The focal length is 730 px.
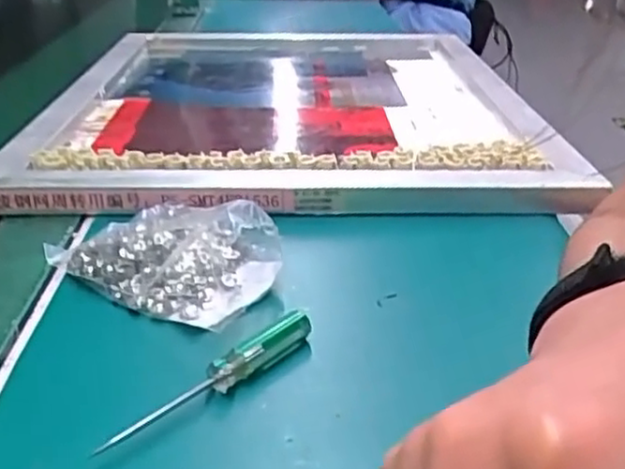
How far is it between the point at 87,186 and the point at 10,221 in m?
0.052

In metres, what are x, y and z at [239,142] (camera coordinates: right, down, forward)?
(-0.062, -0.078, 0.618)

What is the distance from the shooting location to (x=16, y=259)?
41.4 centimetres

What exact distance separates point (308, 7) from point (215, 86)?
0.558 m

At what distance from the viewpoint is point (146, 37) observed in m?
0.842

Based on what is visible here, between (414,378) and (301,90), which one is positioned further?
(301,90)

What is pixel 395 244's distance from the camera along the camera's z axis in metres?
0.477

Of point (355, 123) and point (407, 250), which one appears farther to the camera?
point (355, 123)

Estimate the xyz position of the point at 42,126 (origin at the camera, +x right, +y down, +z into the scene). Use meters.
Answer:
(-0.208, -0.084, 0.565)

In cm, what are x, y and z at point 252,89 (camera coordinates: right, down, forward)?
(-6.0, -14.4, 72.7)

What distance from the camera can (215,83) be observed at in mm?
736

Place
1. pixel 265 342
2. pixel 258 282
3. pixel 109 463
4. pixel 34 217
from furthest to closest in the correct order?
pixel 34 217, pixel 258 282, pixel 265 342, pixel 109 463

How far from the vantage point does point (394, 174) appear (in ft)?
1.591

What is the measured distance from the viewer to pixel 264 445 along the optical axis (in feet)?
0.942

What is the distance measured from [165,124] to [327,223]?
0.217 m

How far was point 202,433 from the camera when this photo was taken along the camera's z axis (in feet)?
0.942

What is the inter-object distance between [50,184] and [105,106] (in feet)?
0.652

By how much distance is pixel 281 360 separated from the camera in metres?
0.335

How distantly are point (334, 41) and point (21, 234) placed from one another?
20.14 inches

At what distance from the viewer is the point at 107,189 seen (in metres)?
0.458

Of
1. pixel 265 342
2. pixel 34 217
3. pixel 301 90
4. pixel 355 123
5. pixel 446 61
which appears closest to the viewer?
pixel 265 342

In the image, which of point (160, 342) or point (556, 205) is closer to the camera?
point (160, 342)

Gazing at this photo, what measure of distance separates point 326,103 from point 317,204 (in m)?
0.249
